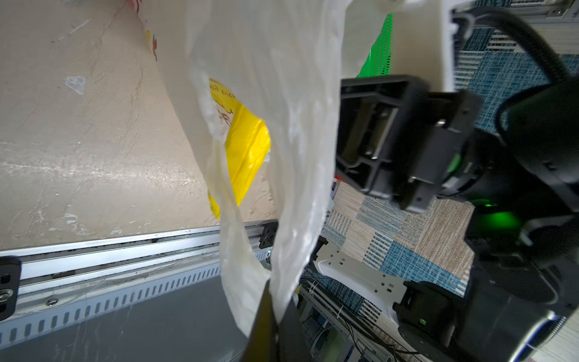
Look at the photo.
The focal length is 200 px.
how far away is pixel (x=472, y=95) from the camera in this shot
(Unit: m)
0.101 m
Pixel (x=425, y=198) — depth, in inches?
4.5 in
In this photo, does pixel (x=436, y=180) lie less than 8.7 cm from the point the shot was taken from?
no
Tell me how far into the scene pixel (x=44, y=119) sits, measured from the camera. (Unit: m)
0.199 m
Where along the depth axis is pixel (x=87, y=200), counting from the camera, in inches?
9.7 in
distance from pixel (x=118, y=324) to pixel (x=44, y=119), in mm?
311 mm
